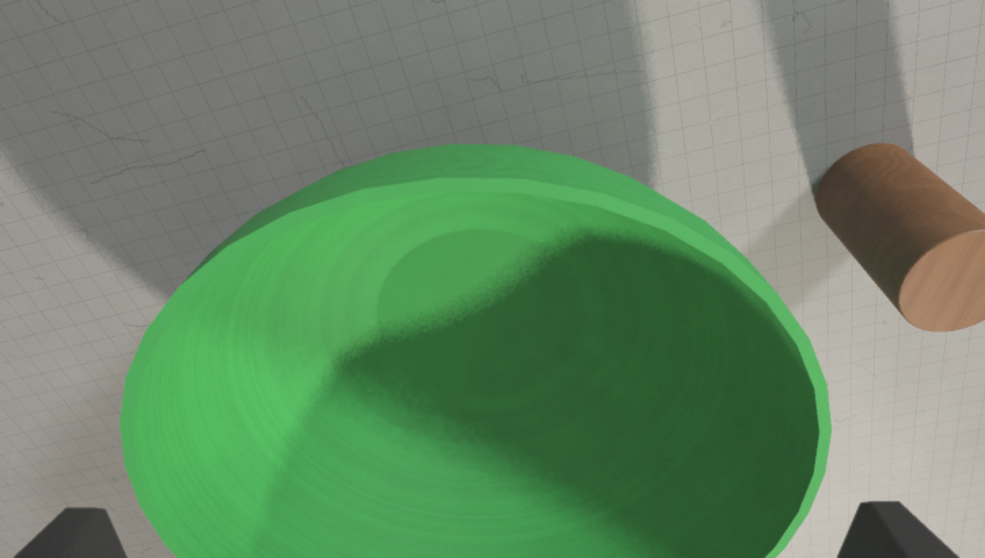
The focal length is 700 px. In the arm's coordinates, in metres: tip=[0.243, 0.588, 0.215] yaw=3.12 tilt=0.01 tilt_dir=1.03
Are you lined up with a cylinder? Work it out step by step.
Cylinder: pixel (908, 235)
Going straight down, the gripper lands at: (485, 164)
Error right in the picture: about 0.110 m
Error up in the picture: about -0.013 m
Picture right, in the arm's axes = (cos(yaw), sin(yaw)) = (cos(3.12), sin(3.12)) = (-1.000, 0.022)
Picture up, in the arm's axes = (-sin(yaw), cos(yaw)) = (-0.022, -1.000)
Move = error right * picture right + error up * picture up = 0.110 * (-1.000, 0.022) + (-0.013) * (-0.022, -1.000) = (-0.110, 0.015) m
Target = tip + move = (0.243, 0.588) + (-0.110, 0.015) = (0.133, 0.603) m
Length of the move = sqrt((-0.110)^2 + 0.015^2) = 0.111 m
Lined up (within 0.02 m)? 0.111 >= 0.02, so no
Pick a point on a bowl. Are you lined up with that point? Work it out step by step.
Bowl: pixel (475, 376)
Going straight down, the gripper lands at: (485, 164)
Error right in the picture: about -0.004 m
Error up in the picture: about -0.097 m
Picture right, in the arm's axes = (cos(yaw), sin(yaw)) = (cos(3.12), sin(3.12)) = (-1.000, 0.022)
Picture up, in the arm's axes = (-sin(yaw), cos(yaw)) = (-0.022, -1.000)
Move = error right * picture right + error up * picture up = -0.004 * (-1.000, 0.022) + (-0.097) * (-0.022, -1.000) = (0.006, 0.097) m
Target = tip + move = (0.243, 0.588) + (0.006, 0.097) = (0.249, 0.685) m
Length of the move = sqrt(0.006^2 + 0.097^2) = 0.097 m
Lined up (within 0.02 m)? 0.097 >= 0.02, so no
